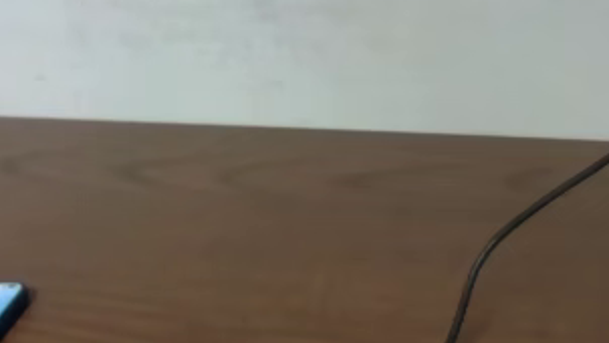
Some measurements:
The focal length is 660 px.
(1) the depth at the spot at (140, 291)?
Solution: 43.0 cm.
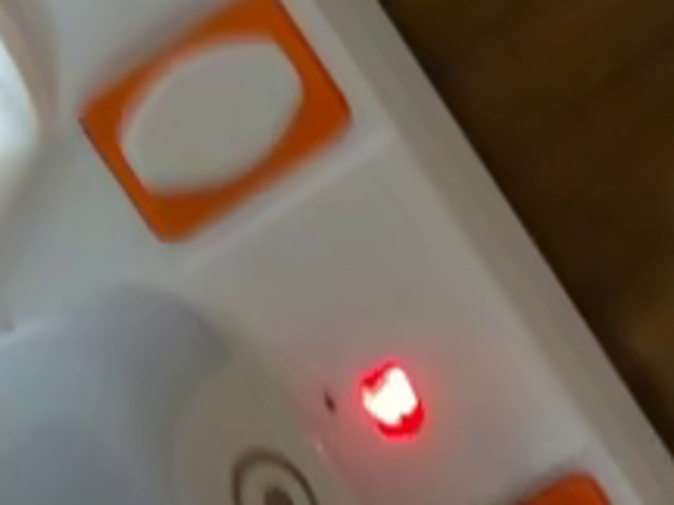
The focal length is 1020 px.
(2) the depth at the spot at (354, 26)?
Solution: 10.1 cm.
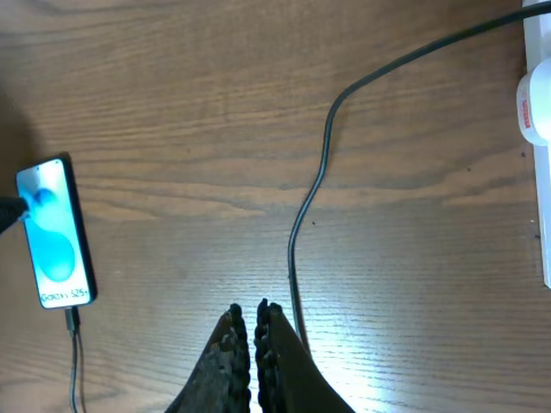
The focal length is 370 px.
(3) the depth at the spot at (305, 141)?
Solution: 31.4 cm.
